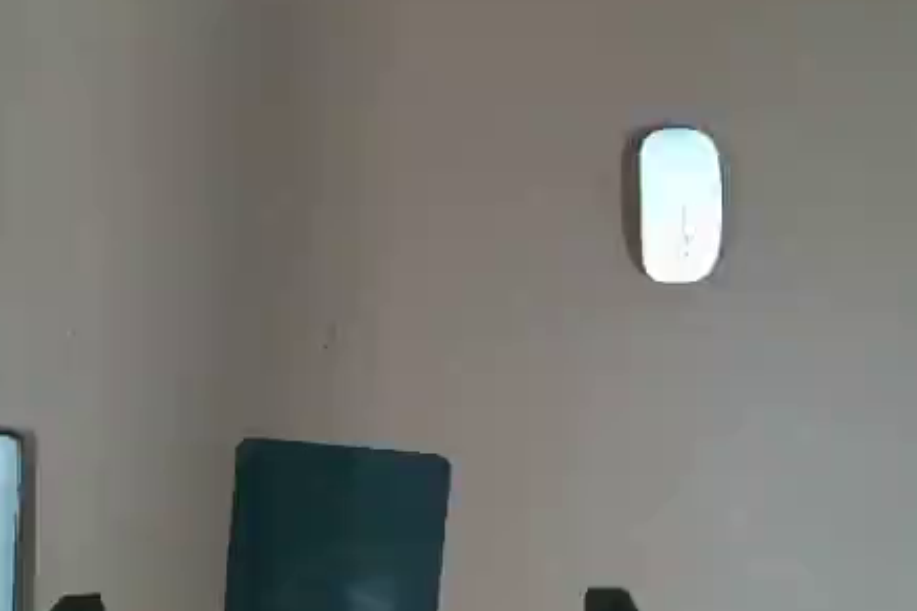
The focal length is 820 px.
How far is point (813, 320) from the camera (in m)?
0.61
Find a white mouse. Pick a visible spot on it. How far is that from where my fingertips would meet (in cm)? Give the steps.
Where the fingertips would meet: pixel (352, 595), depth ≈ 15.6 cm
White mouse: pixel (676, 158), depth ≈ 59.2 cm
Ahead = object depth − fingertip depth = 59.2 − 15.6 = 43.6 cm
Right of the fingertips ≈ 21.3 cm
Down from the fingertips ≈ -16.5 cm
Distance = √(ahead² + right² + down²) = √(43.6² + 21.3² + (-16.5)²) = 51.3 cm
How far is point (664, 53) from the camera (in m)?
0.60
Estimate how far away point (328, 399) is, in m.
0.61
